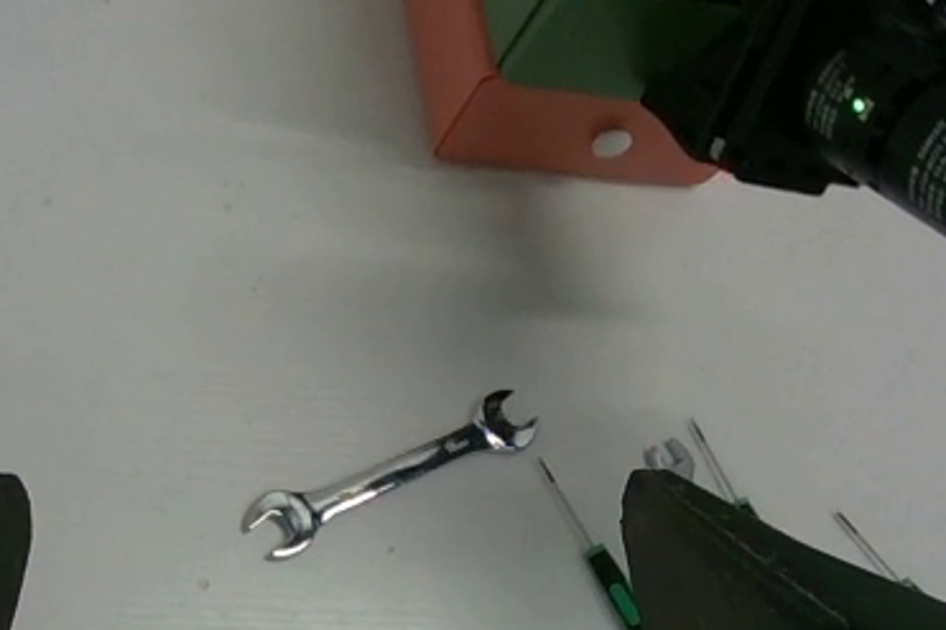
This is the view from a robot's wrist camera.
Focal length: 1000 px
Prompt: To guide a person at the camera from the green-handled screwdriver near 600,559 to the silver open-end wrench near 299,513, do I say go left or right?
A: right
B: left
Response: B

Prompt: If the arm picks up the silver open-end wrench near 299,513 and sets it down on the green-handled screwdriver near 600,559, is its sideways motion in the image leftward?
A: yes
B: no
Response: B

